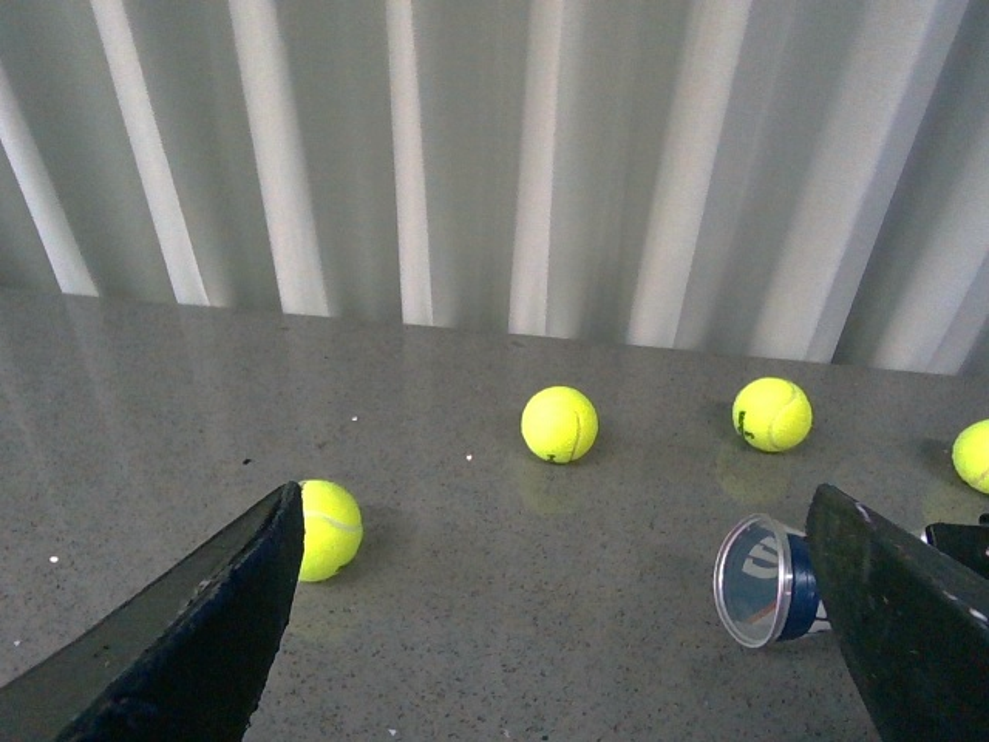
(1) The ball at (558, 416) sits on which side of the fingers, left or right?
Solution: Right
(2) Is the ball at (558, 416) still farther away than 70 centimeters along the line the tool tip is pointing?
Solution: No
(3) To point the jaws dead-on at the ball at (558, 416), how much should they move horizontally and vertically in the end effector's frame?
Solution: 4.7 centimeters right, then 22.2 centimeters down
